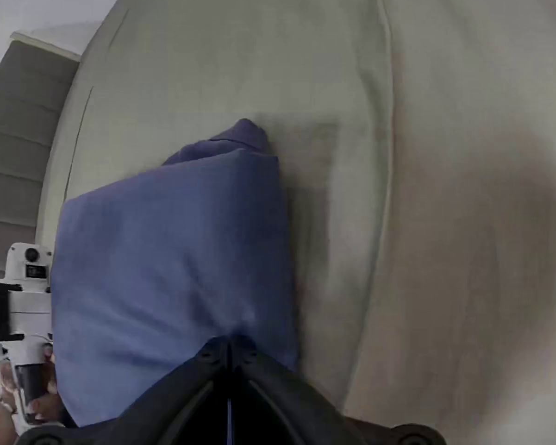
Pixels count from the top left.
Prompt: What's the camera-distance offset of the surface at column 246, row 47 beyond the surface at column 128, row 320 in centimetres? Digits only.
Response: 2.8

Prompt: Guess how far the surface at column 224, row 186 is from the lens. In centimetres, please. Digits only.
Response: 10.9

Prompt: What distance is the surface at column 170, row 34 from the camera at in centimetres? Digits only.
Response: 22.5

Prompt: Roughly how far is the surface at column 128, row 320 from the surface at column 224, row 186 in the actual scene in centimetres? Digits only.
Response: 9.2

